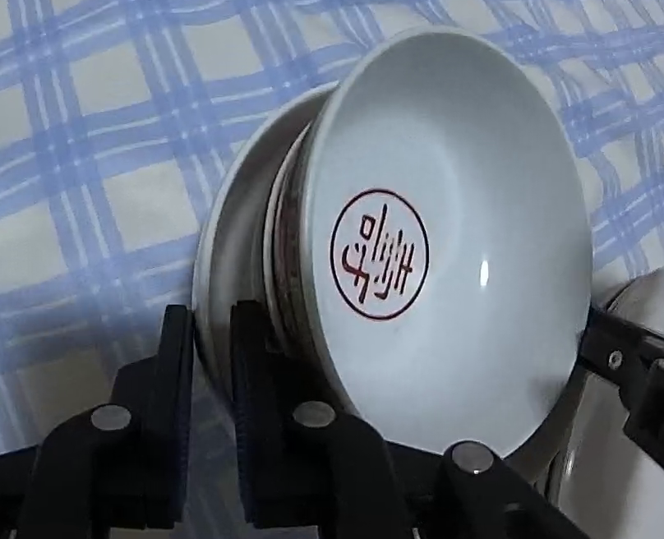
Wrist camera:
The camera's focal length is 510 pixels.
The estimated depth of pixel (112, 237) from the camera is 16.2 centimeters.
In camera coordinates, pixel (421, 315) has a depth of 16.2 centimeters.
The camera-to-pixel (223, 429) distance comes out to 16.3 centimeters.
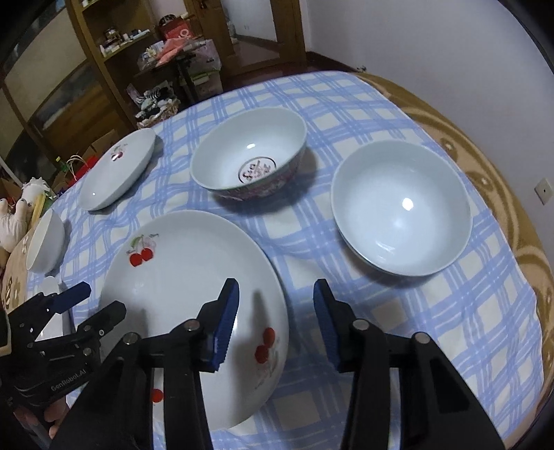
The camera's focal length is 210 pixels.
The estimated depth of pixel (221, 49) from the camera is 124.0 centimeters.
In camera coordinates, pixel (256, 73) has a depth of 150.3 centimeters.
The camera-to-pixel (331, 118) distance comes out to 24.2 centimeters.
